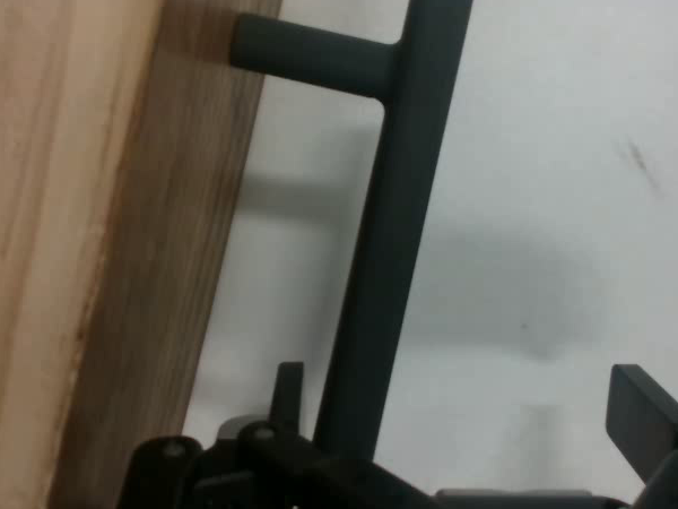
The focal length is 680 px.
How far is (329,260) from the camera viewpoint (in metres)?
0.245

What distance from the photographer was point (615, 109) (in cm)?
24.6

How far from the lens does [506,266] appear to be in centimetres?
24.3

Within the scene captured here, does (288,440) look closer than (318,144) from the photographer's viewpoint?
Yes

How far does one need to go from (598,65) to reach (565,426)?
12.9 centimetres

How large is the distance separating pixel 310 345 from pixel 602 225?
112 millimetres

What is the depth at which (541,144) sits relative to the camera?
24.6cm

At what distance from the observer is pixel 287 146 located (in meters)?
0.247

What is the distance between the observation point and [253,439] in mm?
126

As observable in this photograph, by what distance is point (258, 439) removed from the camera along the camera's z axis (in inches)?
4.95

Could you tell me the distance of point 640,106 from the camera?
0.808ft

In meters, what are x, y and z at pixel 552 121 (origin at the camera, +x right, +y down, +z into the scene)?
(0.076, -0.048, 0.247)

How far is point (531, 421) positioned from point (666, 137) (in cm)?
11.1

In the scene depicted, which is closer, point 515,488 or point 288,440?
point 288,440

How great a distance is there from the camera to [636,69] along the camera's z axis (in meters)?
0.247

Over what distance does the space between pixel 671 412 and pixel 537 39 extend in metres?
0.152

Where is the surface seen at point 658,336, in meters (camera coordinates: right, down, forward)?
(0.111, 0.029, 0.241)

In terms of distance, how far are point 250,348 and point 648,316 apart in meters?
0.140

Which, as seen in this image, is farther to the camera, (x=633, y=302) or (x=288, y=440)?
(x=633, y=302)

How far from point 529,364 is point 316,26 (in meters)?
0.143

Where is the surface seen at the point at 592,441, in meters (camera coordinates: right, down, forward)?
(0.088, 0.065, 0.238)
